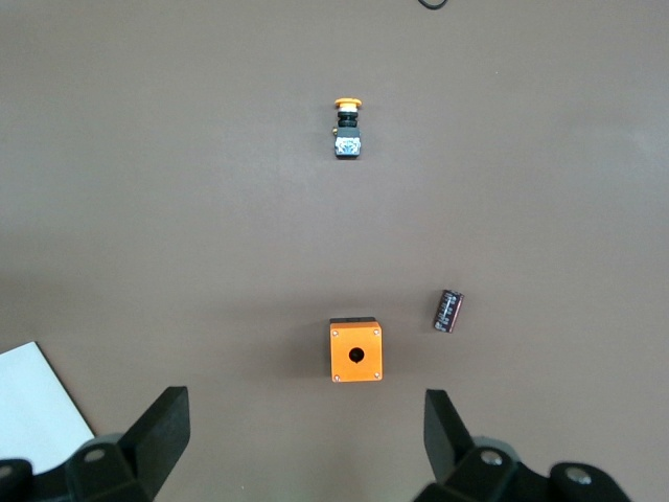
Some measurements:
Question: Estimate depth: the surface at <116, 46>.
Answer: 22.8 inches.

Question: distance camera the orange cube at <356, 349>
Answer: 23.0 inches.

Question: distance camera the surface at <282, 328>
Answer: 24.8 inches.

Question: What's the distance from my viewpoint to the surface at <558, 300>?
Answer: 25.3 inches.

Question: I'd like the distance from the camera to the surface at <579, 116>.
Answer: 24.3 inches.

